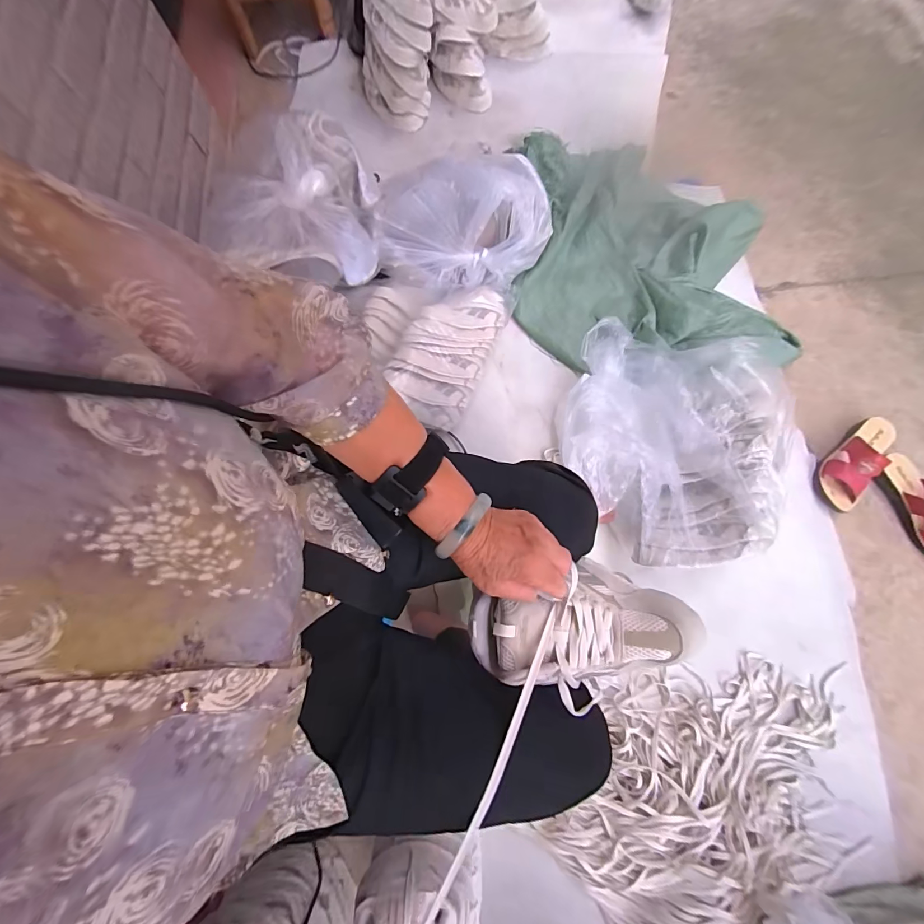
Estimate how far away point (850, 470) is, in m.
0.768
